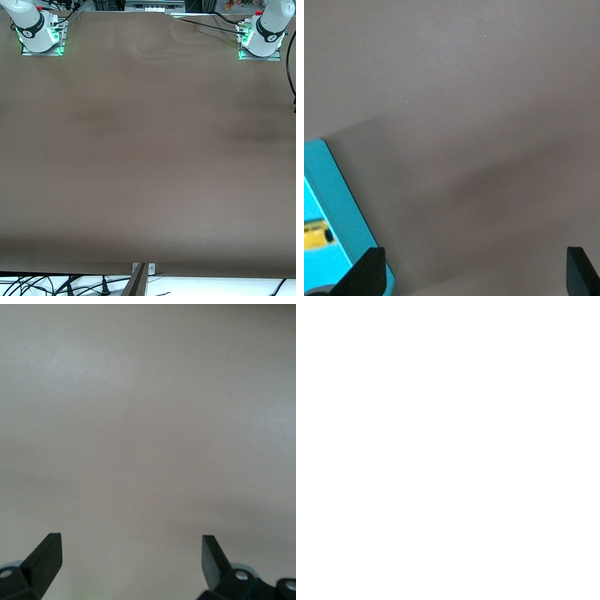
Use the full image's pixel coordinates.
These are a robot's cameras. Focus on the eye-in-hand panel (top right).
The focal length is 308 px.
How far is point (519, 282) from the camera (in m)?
0.592
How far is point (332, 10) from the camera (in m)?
0.474
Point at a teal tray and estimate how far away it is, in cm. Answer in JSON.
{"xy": [334, 181], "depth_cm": 49.8}
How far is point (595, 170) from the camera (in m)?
0.545
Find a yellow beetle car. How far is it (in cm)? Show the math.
Position in the image: (308, 235)
Edge pixels: (306, 221), (312, 249)
Size in the image = √((312 − 306)² + (249 − 221)²) = 29 px
Physical size ≈ 5.1 cm
Depth = focal length × physical size / size in the image = 308 × 5.1 / 29 = 54.2 cm
